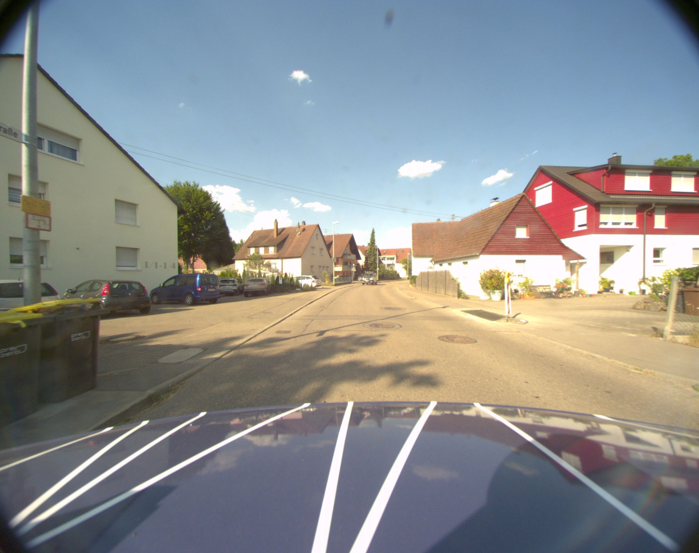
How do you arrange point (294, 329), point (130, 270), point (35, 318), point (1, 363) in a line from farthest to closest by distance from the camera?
point (130, 270)
point (294, 329)
point (35, 318)
point (1, 363)

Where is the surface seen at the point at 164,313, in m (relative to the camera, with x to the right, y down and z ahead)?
(-8.80, 1.61, 11.59)

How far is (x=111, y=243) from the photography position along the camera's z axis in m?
13.7

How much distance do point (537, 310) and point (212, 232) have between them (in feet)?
153

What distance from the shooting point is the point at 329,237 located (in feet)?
194

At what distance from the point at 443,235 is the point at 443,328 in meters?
32.7

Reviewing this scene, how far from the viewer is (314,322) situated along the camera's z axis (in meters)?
8.99

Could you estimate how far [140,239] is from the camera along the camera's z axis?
15.0 m

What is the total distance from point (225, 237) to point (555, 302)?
5329 centimetres

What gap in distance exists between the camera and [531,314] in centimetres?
1125

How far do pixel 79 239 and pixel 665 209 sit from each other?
118 ft

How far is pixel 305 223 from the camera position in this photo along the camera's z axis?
133 feet

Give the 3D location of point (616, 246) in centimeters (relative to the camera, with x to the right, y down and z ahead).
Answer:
(1819, -221, 1683)

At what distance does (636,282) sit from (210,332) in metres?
25.8

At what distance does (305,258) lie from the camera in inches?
1419

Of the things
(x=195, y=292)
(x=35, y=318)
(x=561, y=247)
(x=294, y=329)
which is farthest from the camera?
(x=561, y=247)

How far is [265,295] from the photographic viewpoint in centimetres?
2245

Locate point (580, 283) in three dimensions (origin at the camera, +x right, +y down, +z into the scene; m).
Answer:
(16.43, 0.27, 17.57)

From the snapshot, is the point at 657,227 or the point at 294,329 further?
the point at 657,227

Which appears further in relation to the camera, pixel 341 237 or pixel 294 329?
pixel 341 237

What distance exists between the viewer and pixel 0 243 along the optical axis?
1014 cm

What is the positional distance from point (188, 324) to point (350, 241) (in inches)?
2070

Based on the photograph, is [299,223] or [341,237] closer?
[299,223]
